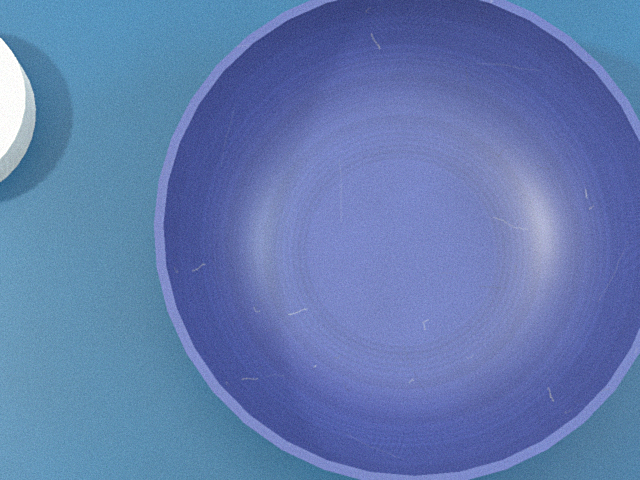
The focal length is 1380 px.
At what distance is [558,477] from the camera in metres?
0.47

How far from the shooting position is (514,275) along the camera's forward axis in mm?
480

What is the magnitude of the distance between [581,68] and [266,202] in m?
0.12

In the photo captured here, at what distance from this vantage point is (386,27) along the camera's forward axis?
469 millimetres

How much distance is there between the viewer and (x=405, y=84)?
0.48 m

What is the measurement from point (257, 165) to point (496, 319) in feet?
0.32

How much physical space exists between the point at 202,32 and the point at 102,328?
0.11m

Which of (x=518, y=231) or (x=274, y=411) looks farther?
(x=518, y=231)

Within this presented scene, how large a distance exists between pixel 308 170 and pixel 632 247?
0.376 feet

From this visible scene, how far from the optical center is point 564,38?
448 millimetres

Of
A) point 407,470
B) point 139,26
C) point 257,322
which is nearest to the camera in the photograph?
point 407,470

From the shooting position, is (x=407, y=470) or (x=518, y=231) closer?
(x=407, y=470)

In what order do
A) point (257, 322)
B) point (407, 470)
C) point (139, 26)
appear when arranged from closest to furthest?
1. point (407, 470)
2. point (257, 322)
3. point (139, 26)

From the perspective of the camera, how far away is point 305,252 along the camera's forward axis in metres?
0.48

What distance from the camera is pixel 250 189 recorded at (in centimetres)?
47.8

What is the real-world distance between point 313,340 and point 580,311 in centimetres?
9.1

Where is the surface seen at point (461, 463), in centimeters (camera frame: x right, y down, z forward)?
(4.4, 7.0, 43.4)

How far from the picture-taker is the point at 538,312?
1.553ft

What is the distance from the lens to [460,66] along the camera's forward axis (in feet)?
1.57

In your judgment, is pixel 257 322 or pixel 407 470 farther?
pixel 257 322

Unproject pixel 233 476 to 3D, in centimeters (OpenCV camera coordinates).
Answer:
(-2.9, 8.1, 47.2)

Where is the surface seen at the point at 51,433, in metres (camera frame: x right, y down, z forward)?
(-0.092, 0.066, 0.474)

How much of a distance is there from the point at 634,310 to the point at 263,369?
0.12 metres
